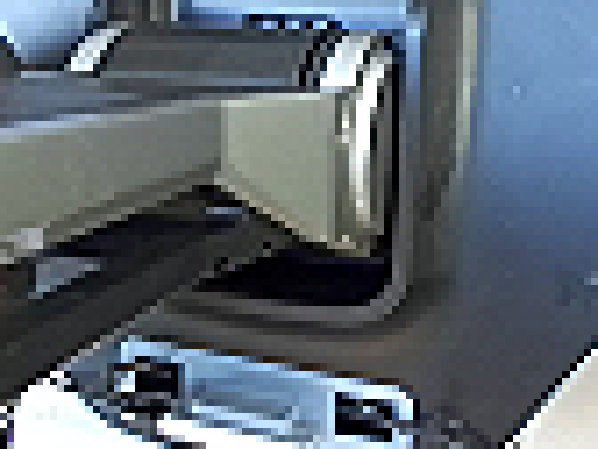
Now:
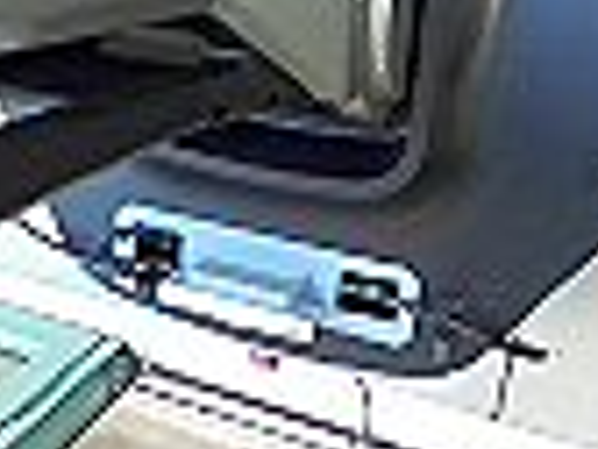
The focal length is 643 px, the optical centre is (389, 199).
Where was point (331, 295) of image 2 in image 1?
[329, 420]
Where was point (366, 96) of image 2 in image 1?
[351, 234]
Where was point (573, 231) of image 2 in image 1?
[551, 344]
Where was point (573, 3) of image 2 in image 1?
[530, 140]
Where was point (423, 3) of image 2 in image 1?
[398, 150]
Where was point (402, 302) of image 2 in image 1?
[395, 423]
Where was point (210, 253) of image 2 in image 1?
[205, 380]
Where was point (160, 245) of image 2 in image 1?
[158, 375]
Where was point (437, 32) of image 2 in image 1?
[412, 172]
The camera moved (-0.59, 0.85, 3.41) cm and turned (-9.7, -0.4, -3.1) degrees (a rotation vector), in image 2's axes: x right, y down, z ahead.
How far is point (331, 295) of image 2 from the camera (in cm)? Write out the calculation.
In image 1: (329, 420)
Lens distortion: small
Corrected for the turn = (329, 420) rotated by (9.7, 0.4, 3.1) degrees = (327, 301)
Disparity in y = 301 - 295 = 6 px, too small to triangulate
Depth by eye ≈ 43.0 cm
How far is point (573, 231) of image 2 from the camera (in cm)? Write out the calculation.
In image 1: (551, 344)
Lens distortion: small
Corrected for the turn = (551, 344) rotated by (9.7, 0.4, 3.1) degrees = (547, 241)
Disparity in x = 547 - 573 = -26 px
Pixels from centre = 547 - 389 = 158 px
Depth = (focal length × move right - pixels from centre × move ahead) / disparity = (643 × (-0.59) - 158 × 3.41) / (-26) = (-379.37 - 538.78) / (-26) = -918.15 / (-26) = 35.3 cm
